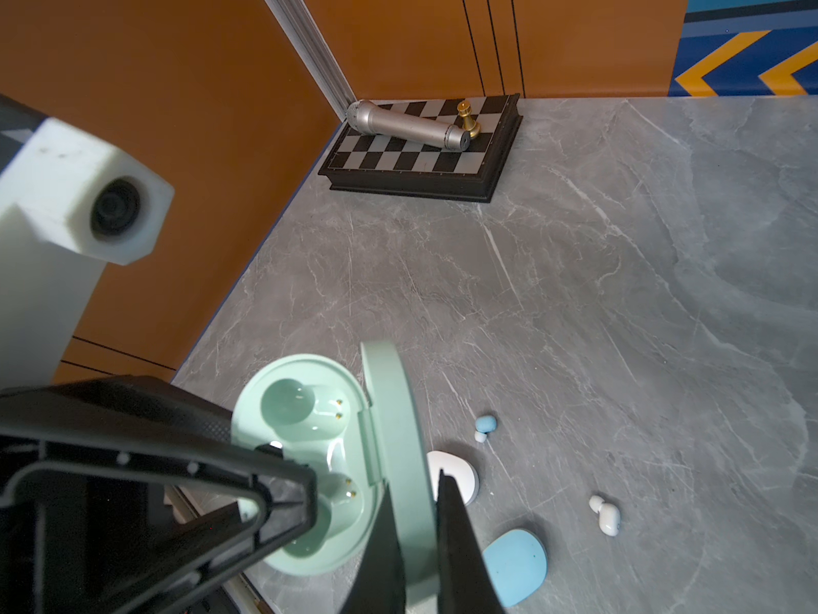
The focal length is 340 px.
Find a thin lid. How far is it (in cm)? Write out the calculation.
Location: (389, 393)
Edge pixels: (382, 474), (427, 465)
Span in the image = √((427 - 382)² + (474 - 465)²) = 46 px
Actual span ≈ 1.1 cm
Depth = focal length × actual span / span in the image = 340 × 1.1 / 46 = 8.1 cm
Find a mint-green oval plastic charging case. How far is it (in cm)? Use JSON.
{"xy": [294, 410], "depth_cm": 10.4}
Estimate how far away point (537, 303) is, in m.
0.39
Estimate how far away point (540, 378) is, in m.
0.36
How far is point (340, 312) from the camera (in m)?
0.50
